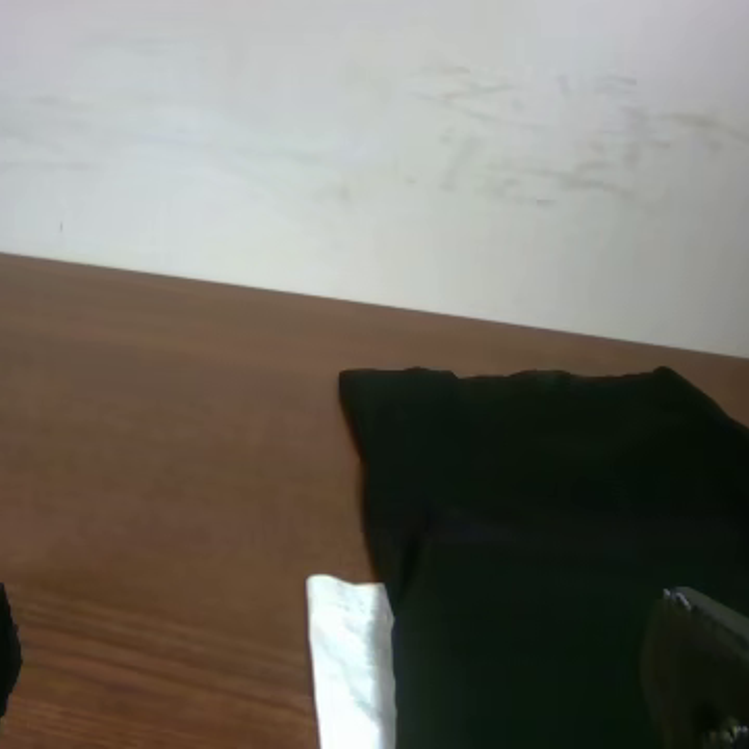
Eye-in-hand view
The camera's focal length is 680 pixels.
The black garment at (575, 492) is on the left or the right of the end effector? Right!
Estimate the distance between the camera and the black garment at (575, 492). The depth is 39.0 cm.
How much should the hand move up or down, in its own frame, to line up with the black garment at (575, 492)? It's 15.4 cm down in the gripper's frame.
